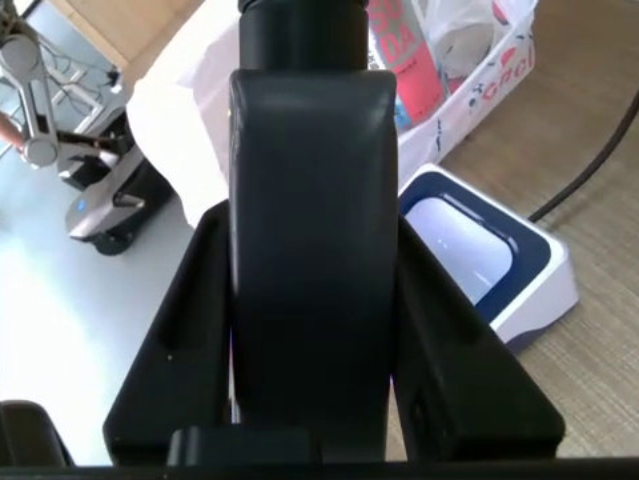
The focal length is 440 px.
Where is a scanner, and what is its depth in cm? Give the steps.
Position in the image: (490, 260)
Endpoints: (417, 170), (558, 319)
Size in the image = √((558 − 417)² + (319 − 170)²) = 205 px
Actual size ≈ 11.2 cm
Depth = focal length × actual size ÷ size in the image = 440 × 11.2 ÷ 205 = 24.0 cm
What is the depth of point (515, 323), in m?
0.215
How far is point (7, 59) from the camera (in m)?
1.244
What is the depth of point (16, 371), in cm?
174.1
